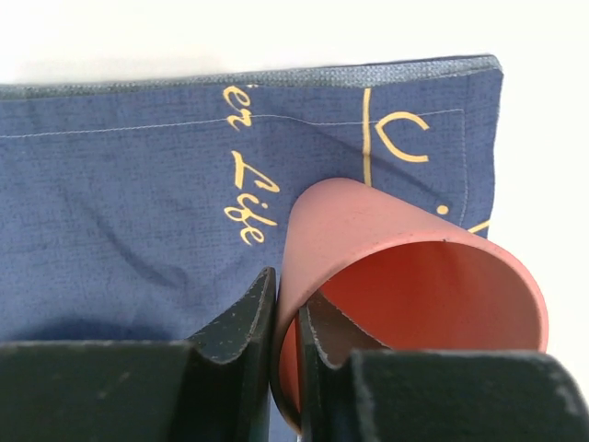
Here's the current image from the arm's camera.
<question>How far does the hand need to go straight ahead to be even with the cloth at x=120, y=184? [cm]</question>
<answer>Approx. 7.3 cm.</answer>
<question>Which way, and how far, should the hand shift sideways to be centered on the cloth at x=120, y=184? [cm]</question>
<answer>Left by 9.9 cm.</answer>
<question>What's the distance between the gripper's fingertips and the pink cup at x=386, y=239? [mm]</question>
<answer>Approx. 56 mm.</answer>
